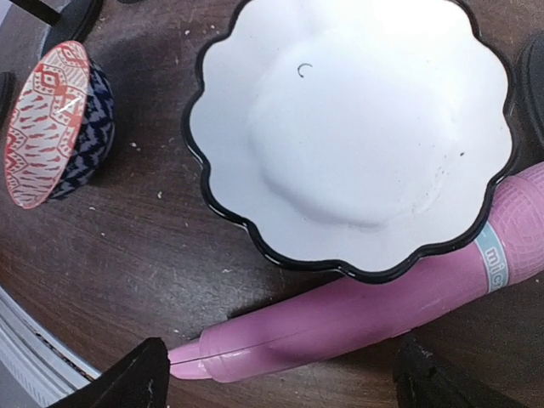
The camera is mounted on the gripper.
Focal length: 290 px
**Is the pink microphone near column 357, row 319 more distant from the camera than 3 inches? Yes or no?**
Yes.

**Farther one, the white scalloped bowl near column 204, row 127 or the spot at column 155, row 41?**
spot at column 155, row 41

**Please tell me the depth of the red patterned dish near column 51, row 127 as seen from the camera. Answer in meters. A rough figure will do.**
0.18

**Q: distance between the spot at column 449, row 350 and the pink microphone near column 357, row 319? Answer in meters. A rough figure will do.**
0.07

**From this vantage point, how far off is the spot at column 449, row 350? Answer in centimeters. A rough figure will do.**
12

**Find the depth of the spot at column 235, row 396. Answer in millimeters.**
146

